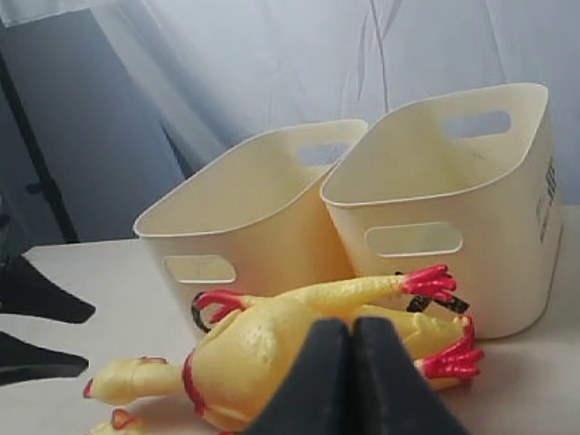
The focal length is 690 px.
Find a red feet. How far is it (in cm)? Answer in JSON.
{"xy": [458, 361], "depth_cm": 44.9}
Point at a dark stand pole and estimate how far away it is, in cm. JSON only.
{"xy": [45, 185], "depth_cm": 120.8}
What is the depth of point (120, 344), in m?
0.75
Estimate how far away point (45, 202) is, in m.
1.22
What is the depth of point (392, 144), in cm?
72.8
